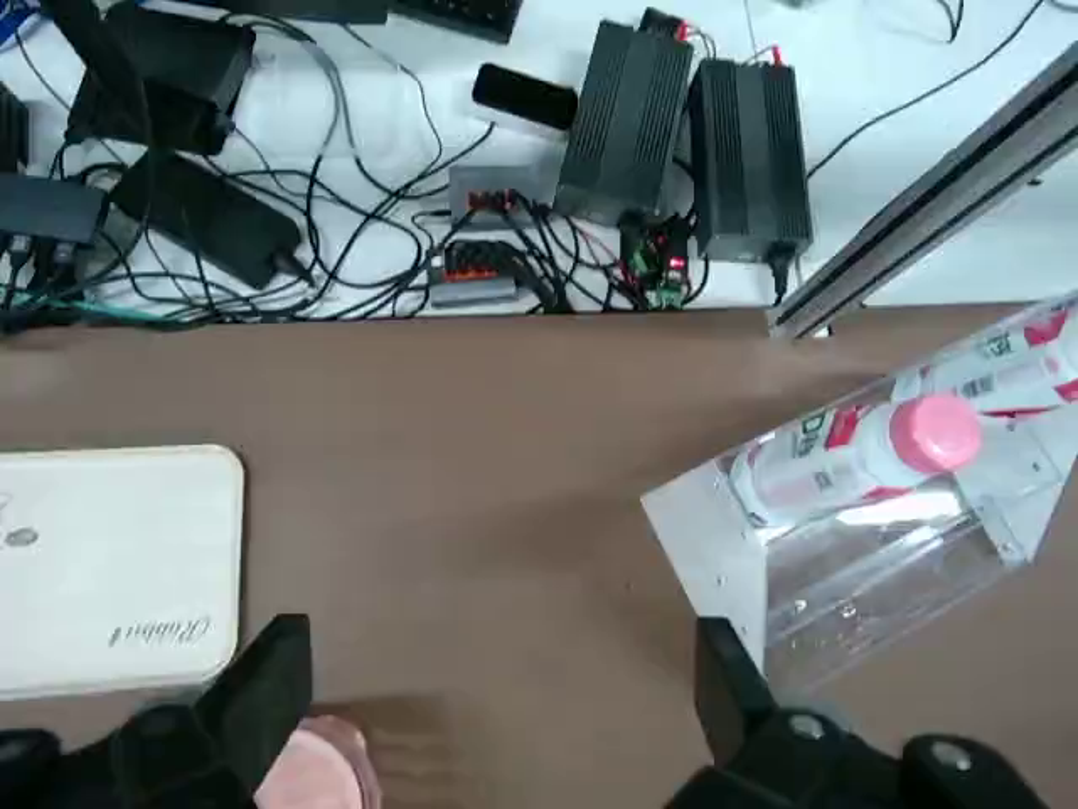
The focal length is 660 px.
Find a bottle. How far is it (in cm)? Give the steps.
Location: (829, 462)
Endpoints: (843, 408), (868, 502)
Span in the image = √((868 - 843)² + (502 - 408)²) = 97 px
Real span ≈ 5.6 cm
Depth = focal length · real span / span in the image = 660 · 5.6 / 97 = 38.1 cm
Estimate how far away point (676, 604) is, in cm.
66.9
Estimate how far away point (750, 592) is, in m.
0.518
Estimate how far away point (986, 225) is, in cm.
85.3
